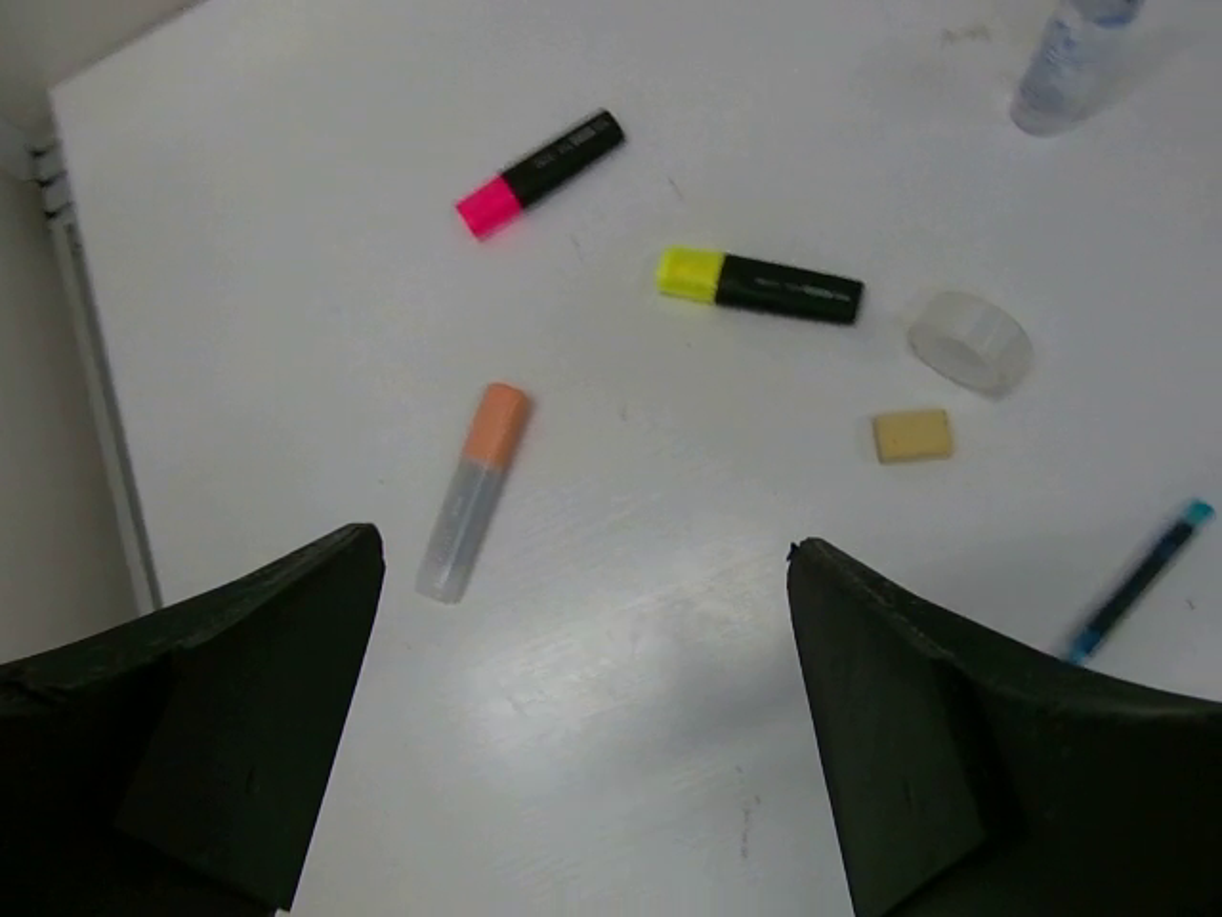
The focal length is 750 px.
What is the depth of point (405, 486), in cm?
41.5
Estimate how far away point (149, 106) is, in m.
0.52
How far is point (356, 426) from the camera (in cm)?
43.0
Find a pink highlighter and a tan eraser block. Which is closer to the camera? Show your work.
Pink highlighter: at (583, 144), depth ≈ 42.5 cm
Tan eraser block: at (909, 434), depth ≈ 35.3 cm
Depths: 35.3 < 42.5
Closer to the camera: tan eraser block
